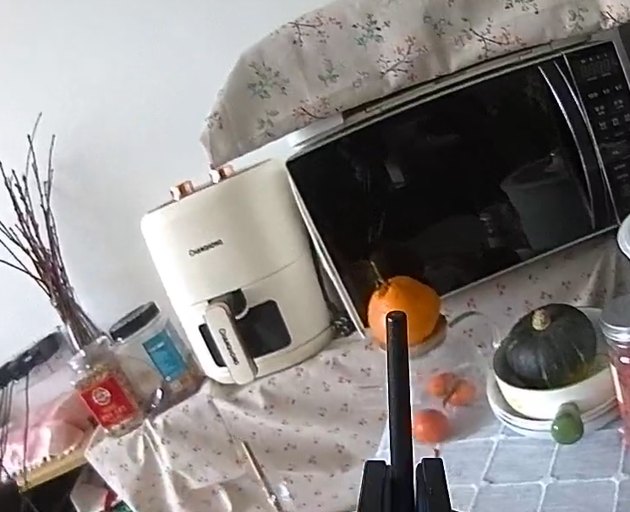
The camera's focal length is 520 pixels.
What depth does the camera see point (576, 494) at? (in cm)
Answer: 38.5 centimetres
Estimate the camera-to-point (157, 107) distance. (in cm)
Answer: 91.7 centimetres
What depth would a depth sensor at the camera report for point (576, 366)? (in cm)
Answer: 45.0 centimetres
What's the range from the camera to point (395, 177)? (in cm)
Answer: 60.8 centimetres
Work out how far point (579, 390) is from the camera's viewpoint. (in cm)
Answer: 41.9 centimetres
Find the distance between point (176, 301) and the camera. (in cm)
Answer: 76.2 centimetres
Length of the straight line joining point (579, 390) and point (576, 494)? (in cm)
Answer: 9.7 centimetres
